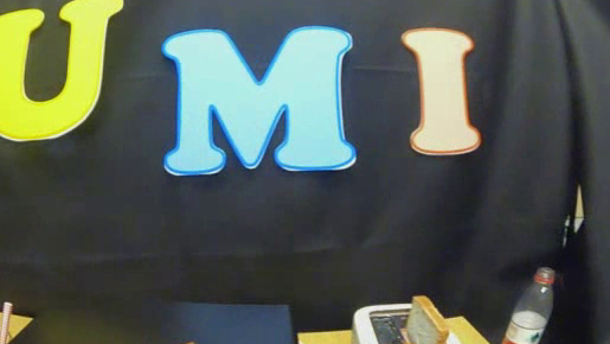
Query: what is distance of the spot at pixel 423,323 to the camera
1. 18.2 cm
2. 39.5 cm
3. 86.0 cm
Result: 2. 39.5 cm
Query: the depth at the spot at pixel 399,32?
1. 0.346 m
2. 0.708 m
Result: 2. 0.708 m
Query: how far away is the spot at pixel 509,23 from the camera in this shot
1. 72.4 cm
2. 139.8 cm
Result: 1. 72.4 cm
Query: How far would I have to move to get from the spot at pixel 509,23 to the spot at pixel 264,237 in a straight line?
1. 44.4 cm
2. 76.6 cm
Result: 2. 76.6 cm
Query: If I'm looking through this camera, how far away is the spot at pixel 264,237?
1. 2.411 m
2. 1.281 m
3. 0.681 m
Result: 3. 0.681 m
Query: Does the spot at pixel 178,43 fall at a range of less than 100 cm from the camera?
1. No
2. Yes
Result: 2. Yes
